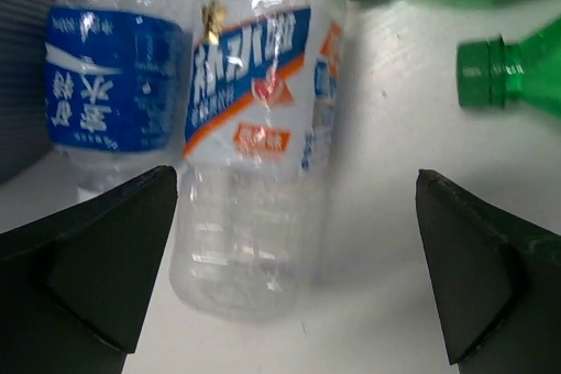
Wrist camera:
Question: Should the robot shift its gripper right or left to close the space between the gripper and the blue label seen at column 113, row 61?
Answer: left

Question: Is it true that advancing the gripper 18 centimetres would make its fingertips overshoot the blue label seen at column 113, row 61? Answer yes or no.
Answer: yes

